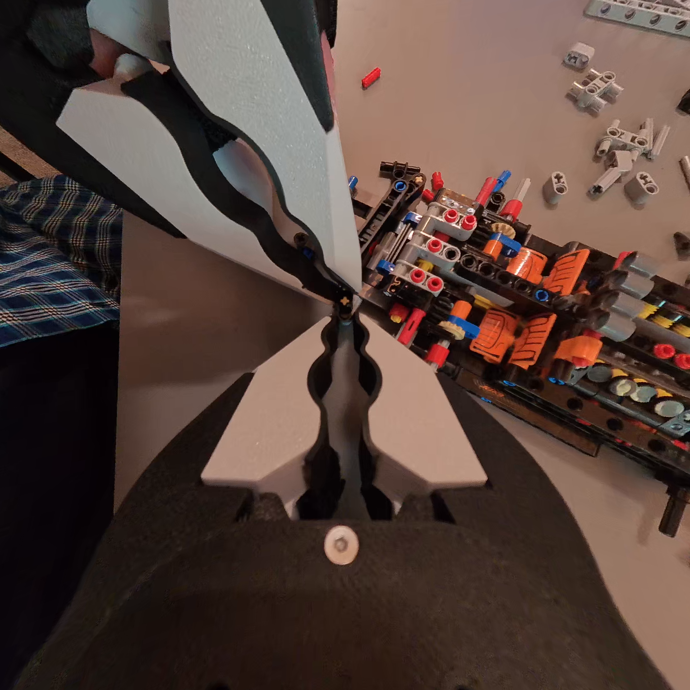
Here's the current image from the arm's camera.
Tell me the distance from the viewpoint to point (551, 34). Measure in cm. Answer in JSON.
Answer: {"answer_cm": 19.9}
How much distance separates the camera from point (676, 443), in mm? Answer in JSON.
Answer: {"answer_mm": 116}
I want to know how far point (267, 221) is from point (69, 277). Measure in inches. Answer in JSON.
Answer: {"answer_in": 7.1}
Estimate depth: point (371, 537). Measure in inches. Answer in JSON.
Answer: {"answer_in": 2.0}
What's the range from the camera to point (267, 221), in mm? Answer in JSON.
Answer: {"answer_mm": 110}
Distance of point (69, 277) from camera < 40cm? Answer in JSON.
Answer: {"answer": true}
